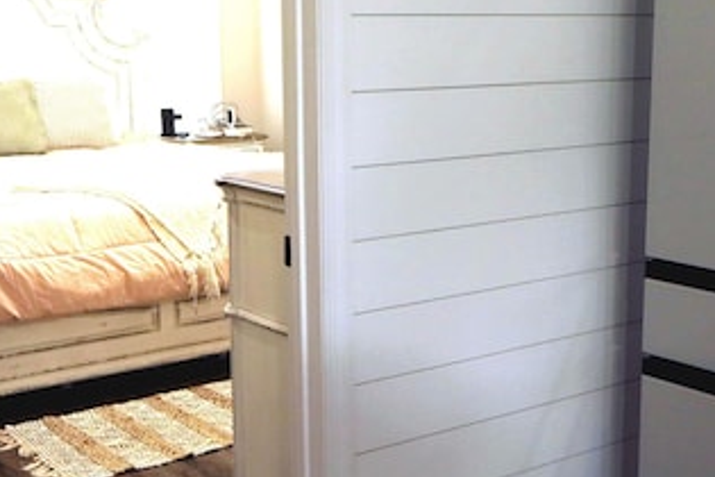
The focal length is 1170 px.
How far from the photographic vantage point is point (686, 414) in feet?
8.14

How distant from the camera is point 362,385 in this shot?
2308mm

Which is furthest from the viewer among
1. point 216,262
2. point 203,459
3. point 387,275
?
point 216,262

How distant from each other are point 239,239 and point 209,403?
1.70 m

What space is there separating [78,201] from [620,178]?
2423 millimetres

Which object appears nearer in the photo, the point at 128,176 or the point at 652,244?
the point at 652,244

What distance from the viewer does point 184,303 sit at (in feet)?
14.7

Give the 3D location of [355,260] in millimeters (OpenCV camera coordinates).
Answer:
(-4, 41, 2254)

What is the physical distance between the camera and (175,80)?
6683 millimetres

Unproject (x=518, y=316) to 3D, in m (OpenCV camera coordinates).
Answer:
(0.35, 0.17, 2.52)

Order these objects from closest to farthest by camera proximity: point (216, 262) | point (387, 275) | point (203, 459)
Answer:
1. point (387, 275)
2. point (203, 459)
3. point (216, 262)

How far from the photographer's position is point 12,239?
4143mm

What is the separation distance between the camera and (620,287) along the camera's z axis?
2.70 meters

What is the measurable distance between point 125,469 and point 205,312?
939mm

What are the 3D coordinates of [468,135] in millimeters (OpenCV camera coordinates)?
(227, -210, 2374)

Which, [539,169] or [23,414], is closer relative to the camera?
[539,169]

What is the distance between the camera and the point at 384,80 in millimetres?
2234

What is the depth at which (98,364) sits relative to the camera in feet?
14.2

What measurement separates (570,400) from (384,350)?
1.82 feet

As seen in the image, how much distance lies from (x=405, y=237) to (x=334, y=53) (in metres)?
0.40

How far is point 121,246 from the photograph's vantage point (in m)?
4.32

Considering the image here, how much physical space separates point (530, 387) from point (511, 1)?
83 cm
